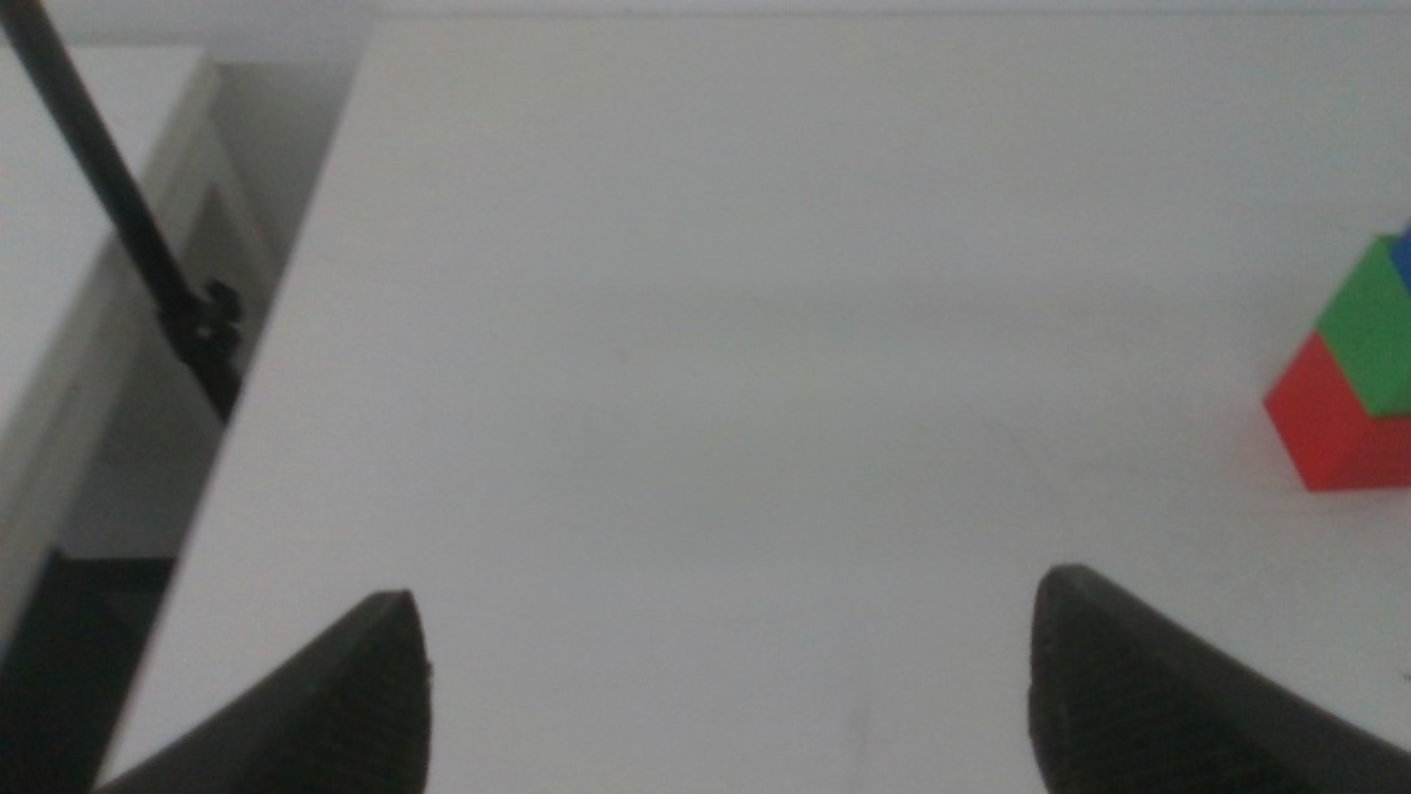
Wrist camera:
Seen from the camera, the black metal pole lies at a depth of 56 centimetres.
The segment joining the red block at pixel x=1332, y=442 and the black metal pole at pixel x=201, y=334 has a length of 55 centimetres.
